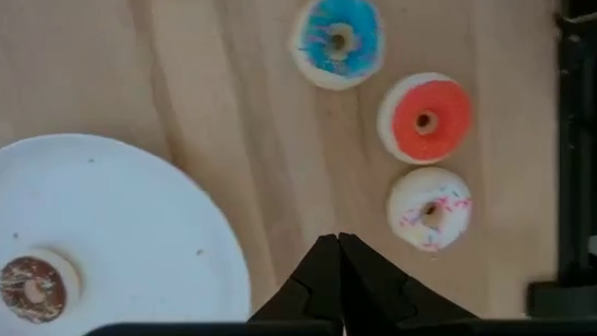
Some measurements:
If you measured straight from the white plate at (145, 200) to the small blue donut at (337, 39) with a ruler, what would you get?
approximately 151 mm
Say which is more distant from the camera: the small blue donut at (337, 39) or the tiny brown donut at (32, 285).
the tiny brown donut
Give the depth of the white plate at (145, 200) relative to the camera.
approximately 222 mm
